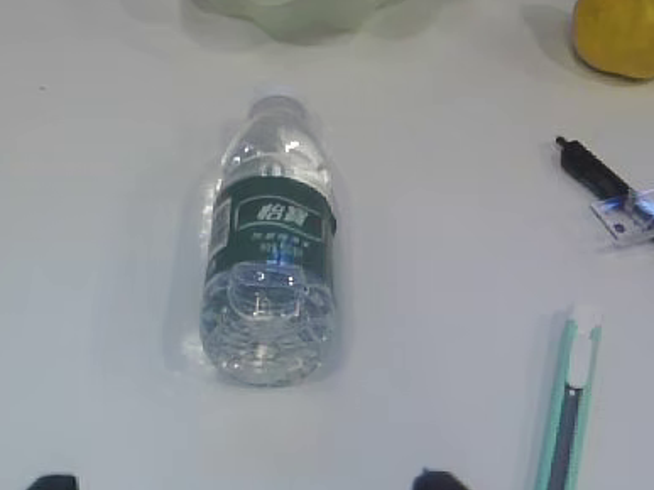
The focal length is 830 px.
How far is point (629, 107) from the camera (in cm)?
50.6
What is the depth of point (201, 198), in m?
0.47
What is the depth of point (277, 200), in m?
0.39
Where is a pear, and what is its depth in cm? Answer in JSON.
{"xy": [644, 7], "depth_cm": 48.0}
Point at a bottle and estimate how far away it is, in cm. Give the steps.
Position in the image: (269, 303)
Opposite edges: (210, 240), (332, 240)
Size in pixels = 332 − 210 = 122 px
True size ≈ 5.7 cm
Depth = focal length × true size ÷ size in pixels = 830 × 5.7 ÷ 122 = 38.8 cm
